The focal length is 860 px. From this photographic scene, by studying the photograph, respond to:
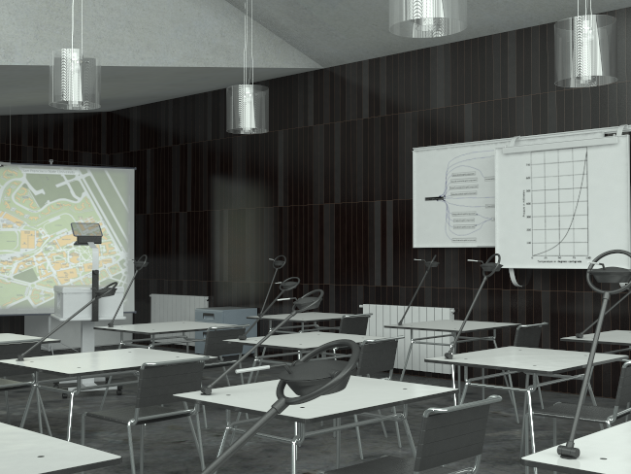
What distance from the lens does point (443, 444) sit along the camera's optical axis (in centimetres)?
287

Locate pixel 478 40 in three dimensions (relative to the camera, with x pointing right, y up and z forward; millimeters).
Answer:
(1535, 1861, 8215)

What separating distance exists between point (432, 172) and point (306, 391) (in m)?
7.29

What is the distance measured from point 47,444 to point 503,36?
21.8ft

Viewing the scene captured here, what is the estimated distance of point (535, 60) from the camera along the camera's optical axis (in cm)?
781

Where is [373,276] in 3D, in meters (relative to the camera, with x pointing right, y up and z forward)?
(0.59, -0.41, 8.92)

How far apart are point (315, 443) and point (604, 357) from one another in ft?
6.18

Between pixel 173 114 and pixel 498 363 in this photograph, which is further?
pixel 173 114

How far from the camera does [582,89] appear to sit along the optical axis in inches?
295

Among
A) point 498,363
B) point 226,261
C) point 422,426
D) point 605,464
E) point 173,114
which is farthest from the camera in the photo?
point 173,114

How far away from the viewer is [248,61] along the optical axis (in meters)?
8.59

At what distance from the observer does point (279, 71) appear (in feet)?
30.5

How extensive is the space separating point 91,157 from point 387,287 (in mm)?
5181

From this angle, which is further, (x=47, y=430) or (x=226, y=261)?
(x=226, y=261)

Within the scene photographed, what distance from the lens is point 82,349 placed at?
736 centimetres

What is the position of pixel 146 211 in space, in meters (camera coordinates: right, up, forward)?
(-2.28, 0.35, 11.48)

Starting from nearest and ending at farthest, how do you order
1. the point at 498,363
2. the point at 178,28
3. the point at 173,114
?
the point at 498,363
the point at 178,28
the point at 173,114

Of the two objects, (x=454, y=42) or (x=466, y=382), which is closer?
(x=466, y=382)

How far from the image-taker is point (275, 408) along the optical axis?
1.28 metres

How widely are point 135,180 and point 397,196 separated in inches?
174

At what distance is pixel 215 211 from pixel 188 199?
0.54 m

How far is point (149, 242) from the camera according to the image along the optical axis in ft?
37.5

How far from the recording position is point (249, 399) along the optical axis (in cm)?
315
